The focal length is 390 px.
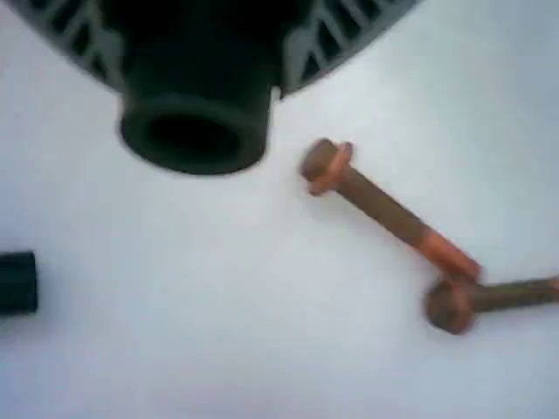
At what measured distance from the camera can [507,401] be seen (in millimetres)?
244

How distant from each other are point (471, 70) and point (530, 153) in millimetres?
63

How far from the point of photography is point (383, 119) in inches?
10.40

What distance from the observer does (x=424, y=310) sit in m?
0.26

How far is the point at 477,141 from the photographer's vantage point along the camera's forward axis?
9.80 inches

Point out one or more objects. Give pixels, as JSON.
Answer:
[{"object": "black sleeve", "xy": [194, 131]}]

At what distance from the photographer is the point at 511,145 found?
0.800ft

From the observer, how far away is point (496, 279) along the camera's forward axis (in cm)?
24.6

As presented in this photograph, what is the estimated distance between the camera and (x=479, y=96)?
0.816 ft

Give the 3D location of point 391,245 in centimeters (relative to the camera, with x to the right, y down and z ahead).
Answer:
(6.9, 2.4, 26.4)

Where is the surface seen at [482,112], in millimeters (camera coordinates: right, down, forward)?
(121, -61, 248)

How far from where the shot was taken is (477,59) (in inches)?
9.81

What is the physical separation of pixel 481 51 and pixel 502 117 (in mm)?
44

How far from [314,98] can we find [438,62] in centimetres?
8.3

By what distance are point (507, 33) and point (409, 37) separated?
0.193 feet
